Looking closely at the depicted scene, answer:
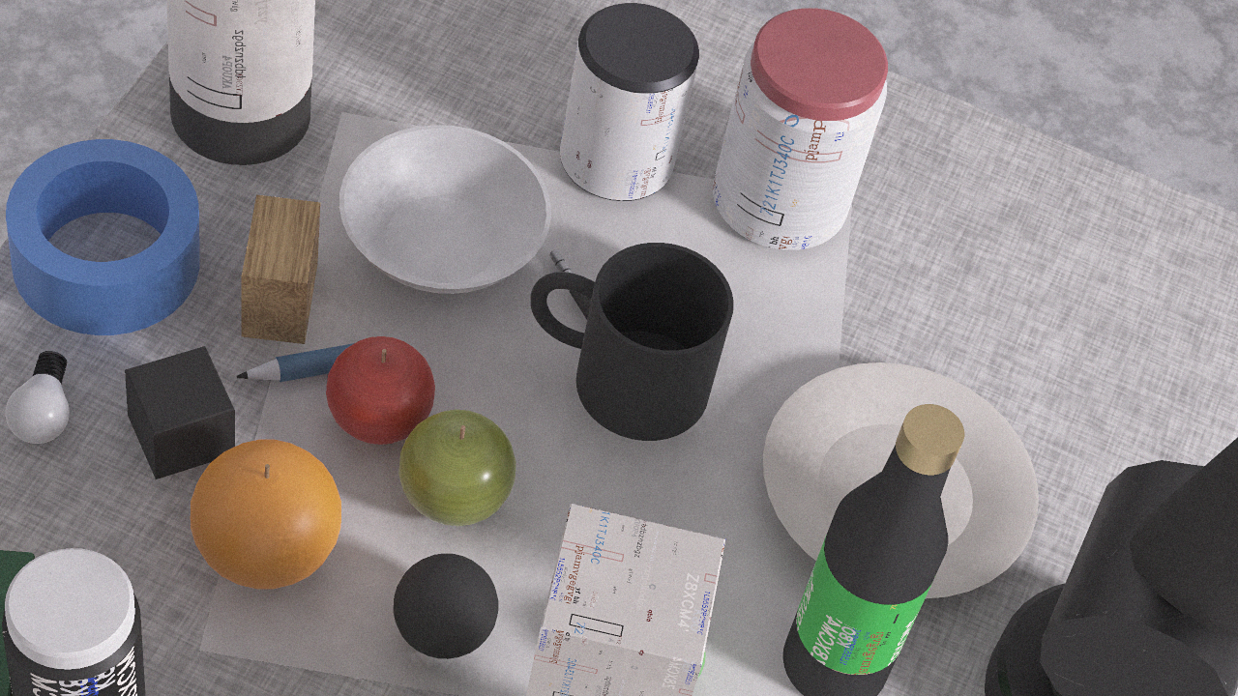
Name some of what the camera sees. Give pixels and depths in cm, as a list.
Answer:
- plate (857, 443): 140.2 cm

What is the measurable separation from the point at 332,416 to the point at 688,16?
41.1cm

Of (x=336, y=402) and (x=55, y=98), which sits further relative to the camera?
(x=55, y=98)

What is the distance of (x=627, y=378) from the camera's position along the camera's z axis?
1343 millimetres

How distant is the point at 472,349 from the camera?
1.410 metres

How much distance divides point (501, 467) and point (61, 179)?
32.5 cm

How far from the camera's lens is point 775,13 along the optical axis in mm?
2776

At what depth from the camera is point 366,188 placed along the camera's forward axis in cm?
144.5

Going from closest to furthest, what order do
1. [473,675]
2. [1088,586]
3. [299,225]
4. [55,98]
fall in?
[1088,586]
[473,675]
[299,225]
[55,98]

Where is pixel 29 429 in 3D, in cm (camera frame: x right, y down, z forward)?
(-32.7, 4.5, 130.8)

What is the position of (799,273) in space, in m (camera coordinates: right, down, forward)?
(0.113, -0.047, 1.478)

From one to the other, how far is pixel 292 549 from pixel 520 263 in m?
0.251

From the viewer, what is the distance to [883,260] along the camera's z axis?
1.494 m

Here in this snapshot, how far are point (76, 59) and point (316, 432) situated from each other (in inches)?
53.17

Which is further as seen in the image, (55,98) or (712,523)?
(55,98)

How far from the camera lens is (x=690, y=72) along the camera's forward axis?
1.420 m

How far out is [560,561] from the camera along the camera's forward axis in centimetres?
107.4

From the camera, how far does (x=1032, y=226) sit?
152.8 centimetres
